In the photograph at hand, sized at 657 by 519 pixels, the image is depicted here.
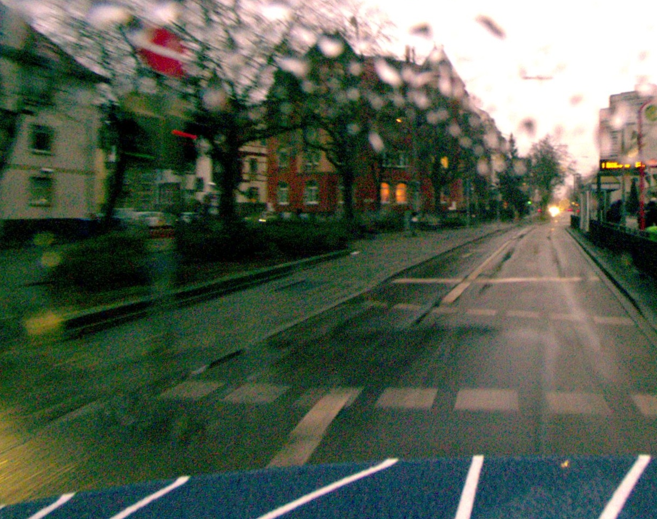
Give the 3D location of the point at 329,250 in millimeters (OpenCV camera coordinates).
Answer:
(200, -301, 15985)

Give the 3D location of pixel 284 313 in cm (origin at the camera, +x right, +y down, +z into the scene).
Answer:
(-61, 91, 923)

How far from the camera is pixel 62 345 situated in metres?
7.67

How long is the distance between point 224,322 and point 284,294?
2.47 metres

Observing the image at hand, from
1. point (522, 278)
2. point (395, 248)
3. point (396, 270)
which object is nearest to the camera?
point (522, 278)

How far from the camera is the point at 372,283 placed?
11641 millimetres

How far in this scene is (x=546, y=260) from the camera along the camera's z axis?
1530cm

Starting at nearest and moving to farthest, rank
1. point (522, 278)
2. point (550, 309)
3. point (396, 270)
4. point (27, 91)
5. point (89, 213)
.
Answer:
point (550, 309) → point (522, 278) → point (396, 270) → point (27, 91) → point (89, 213)

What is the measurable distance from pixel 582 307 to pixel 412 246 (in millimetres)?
12273

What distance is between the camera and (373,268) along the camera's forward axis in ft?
45.2

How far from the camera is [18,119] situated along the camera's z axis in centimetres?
2807

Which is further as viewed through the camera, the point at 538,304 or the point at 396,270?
the point at 396,270

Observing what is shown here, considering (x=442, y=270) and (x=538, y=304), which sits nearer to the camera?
(x=538, y=304)

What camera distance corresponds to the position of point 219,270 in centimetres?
1389

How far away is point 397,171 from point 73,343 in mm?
48343

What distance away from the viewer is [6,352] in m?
8.03

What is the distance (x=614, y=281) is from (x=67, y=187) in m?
34.3

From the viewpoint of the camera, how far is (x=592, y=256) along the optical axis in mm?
14889

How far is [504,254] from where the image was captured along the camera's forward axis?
19.0 metres

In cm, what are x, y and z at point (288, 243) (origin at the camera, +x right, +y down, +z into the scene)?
(-101, -52, 1617)

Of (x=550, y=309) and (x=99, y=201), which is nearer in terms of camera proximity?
(x=550, y=309)

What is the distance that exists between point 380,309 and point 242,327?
2.25 metres

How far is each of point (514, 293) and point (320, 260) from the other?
630 cm
